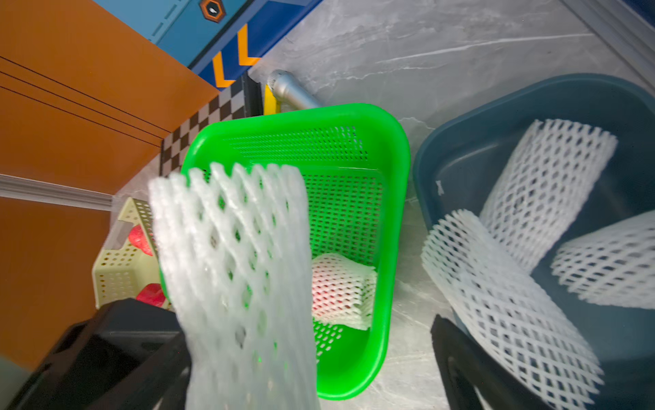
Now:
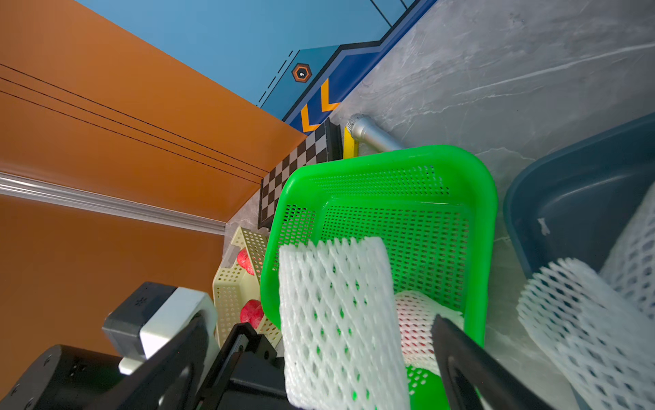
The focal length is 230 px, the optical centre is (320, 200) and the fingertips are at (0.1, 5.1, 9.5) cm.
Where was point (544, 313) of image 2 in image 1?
[439, 258]
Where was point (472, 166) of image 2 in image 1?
[390, 126]
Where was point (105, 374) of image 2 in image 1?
out of view
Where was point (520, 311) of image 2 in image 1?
[423, 258]
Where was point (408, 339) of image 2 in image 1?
[326, 299]
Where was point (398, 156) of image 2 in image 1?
[319, 114]
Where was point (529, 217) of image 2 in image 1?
[430, 180]
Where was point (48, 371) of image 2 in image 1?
out of view
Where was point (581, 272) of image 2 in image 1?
[468, 220]
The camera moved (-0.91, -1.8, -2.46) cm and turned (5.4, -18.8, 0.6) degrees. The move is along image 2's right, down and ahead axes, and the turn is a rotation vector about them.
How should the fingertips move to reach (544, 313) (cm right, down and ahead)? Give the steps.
Same point in image 1: (439, 258)
Lens distortion: small
With the camera's turn undone = (439, 258) rotated by (-5.4, 18.8, -0.6) degrees = (568, 300)
Parallax in x = 568 - 544 = 24 px
Pixels from centre = 568 - 320 = 248 px
Depth = (focal length × move right - pixels from centre × move ahead) / parallax = (230 × (-0.91) - 248 × (-2.46)) / 24 = (-209.3 - (-610.08)) / 24 = 400.78 / 24 = 16.7 cm
Right of the camera ≈ 16.4 cm
Down from the camera ≈ 7.7 cm
From the fingertips = (right, down, depth) - fingertips = (16.4, 7.7, 16.7) - (0.1, 5.1, 9.5) = (16.3, 2.6, 7.2) cm
If I closed now, would that point be between the fingertips? no
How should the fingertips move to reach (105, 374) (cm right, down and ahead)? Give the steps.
Same point in image 1: out of view, so can't triangulate
Estimated depth ≈ 17.4 cm
Right of the camera ≈ -16.3 cm
Down from the camera ≈ 12.3 cm
From the fingertips = (right, down, depth) - fingertips = (-16.3, 12.3, 17.4) - (0.1, 5.1, 9.5) = (-16.4, 7.2, 7.9) cm
If I closed now, would that point be between the fingertips? no
